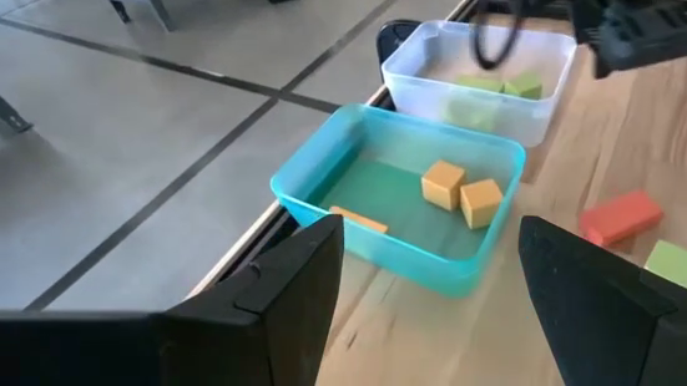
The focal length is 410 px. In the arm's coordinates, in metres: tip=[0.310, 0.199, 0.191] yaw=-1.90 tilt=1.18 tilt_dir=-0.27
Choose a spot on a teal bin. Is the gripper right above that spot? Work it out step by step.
Teal bin: pixel (362, 162)
Spot straight below the gripper: below the image
Offset right in the image ≈ -0.085 m
Offset up in the image ≈ 0.254 m
Image right, in the arm's axes = (cos(yaw), sin(yaw)) = (cos(-1.90), sin(-1.90)) = (-0.323, -0.946)
Image up, in the arm's axes = (-sin(yaw), cos(yaw)) = (0.946, -0.323)
Move = offset right · image right + offset up · image up = -0.085 · (-0.323, -0.946) + 0.254 · (0.946, -0.323) = (0.268, -0.002) m
Goal = tip + move = (0.310, 0.199) + (0.268, -0.002) = (0.578, 0.197) m
Length of the move = √(0.268² + (-0.002)²) = 0.268 m
Lined up (within 0.02 m)? 0.268 ≥ 0.02, so no
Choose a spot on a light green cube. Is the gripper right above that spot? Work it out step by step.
Light green cube: pixel (675, 263)
Spot straight below the gripper: below the image
Offset right in the image ≈ 0.154 m
Offset up in the image ≈ 0.092 m
Image right, in the arm's axes = (cos(yaw), sin(yaw)) = (cos(-1.90), sin(-1.90)) = (-0.323, -0.946)
Image up, in the arm's axes = (-sin(yaw), cos(yaw)) = (0.946, -0.323)
Move = offset right · image right + offset up · image up = 0.154 · (-0.323, -0.946) + 0.092 · (0.946, -0.323) = (0.037, -0.175) m
Goal = tip + move = (0.310, 0.199) + (0.037, -0.175) = (0.347, 0.024) m
Length of the move = √(0.037² + (-0.175)²) = 0.179 m
Lined up (within 0.02 m)? 0.179 ≥ 0.02, so no
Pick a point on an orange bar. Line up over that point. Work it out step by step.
Orange bar: pixel (621, 217)
Spot straight below the gripper: below the image
Offset right in the image ≈ 0.141 m
Offset up in the image ≈ 0.145 m
Image right, in the arm's axes = (cos(yaw), sin(yaw)) = (cos(-1.90), sin(-1.90)) = (-0.323, -0.946)
Image up, in the arm's axes = (-sin(yaw), cos(yaw)) = (0.946, -0.323)
Move = offset right · image right + offset up · image up = 0.141 · (-0.323, -0.946) + 0.145 · (0.946, -0.323) = (0.092, -0.180) m
Goal = tip + move = (0.310, 0.199) + (0.092, -0.180) = (0.402, 0.019) m
Length of the move = √(0.092² + (-0.180)²) = 0.202 m
Lined up before moving (within 0.02 m)? 0.202 ≥ 0.02, so no
